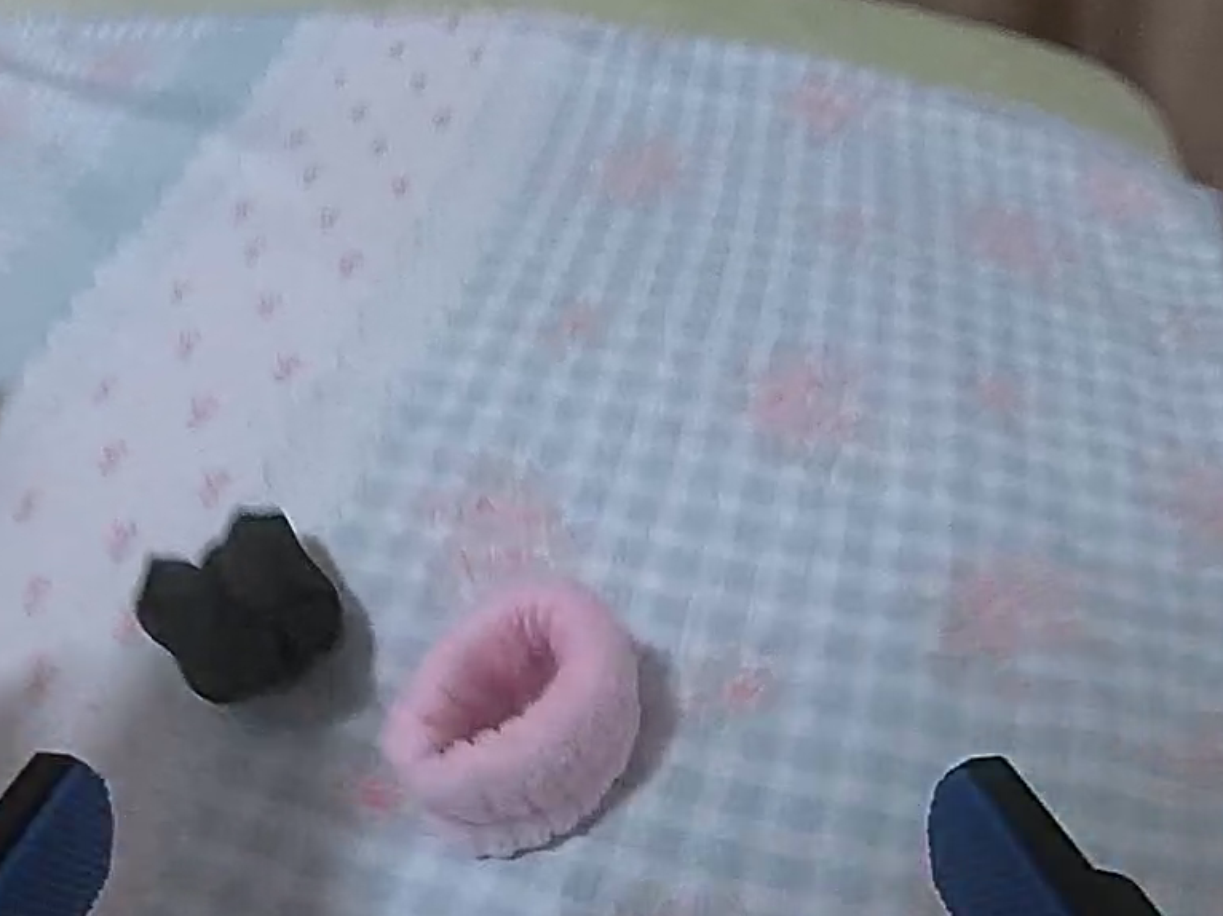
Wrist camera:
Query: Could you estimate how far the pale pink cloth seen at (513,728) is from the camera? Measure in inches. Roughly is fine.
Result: Approx. 8 in
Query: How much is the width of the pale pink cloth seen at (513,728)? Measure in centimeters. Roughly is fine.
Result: Approx. 6 cm
